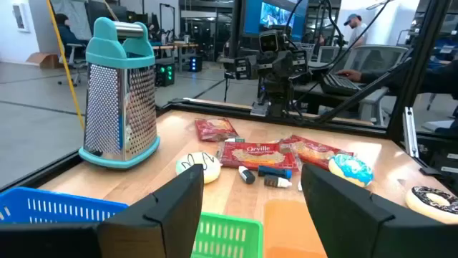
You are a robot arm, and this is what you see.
remaining stroke from the fingertips to the red snack packet at pixel 250,155 ... 0.366 m.
remaining stroke from the fingertips to the grater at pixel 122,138 ... 0.283 m.
lateral gap from the gripper to the grater ... Left by 0.204 m.
